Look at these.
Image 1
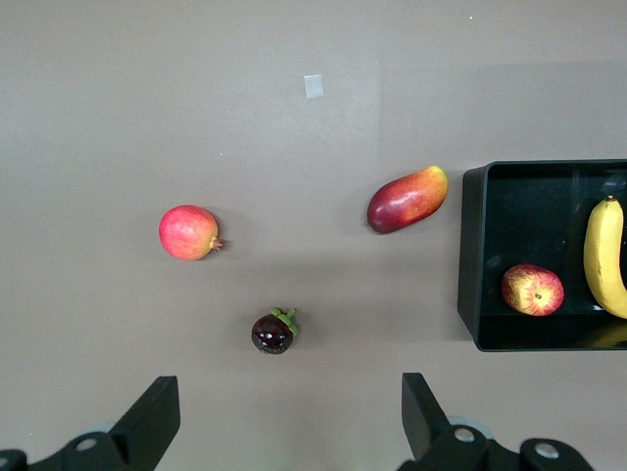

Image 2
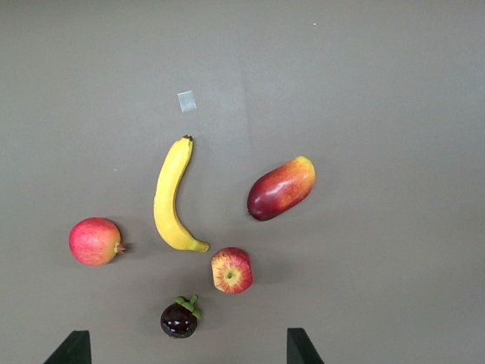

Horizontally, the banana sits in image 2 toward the left.
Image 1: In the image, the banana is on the right.
